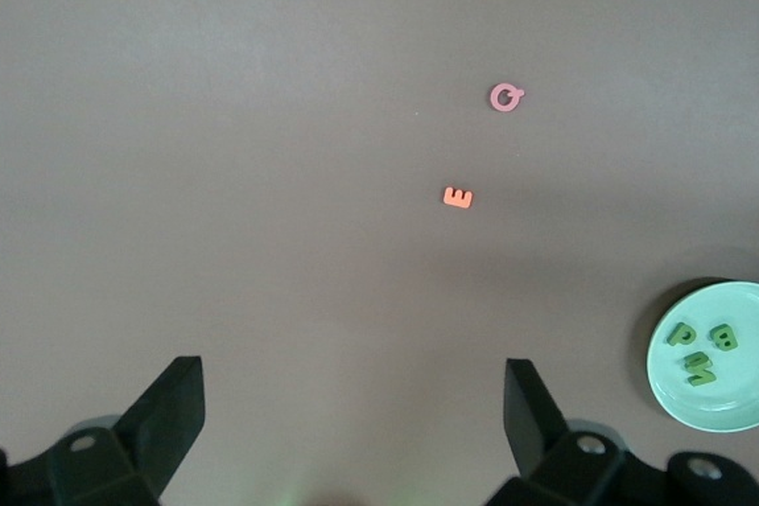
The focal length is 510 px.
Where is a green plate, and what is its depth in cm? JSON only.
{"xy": [758, 374], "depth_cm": 64.3}
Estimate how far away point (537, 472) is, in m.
0.095
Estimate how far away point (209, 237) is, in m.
0.638
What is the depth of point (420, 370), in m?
0.661
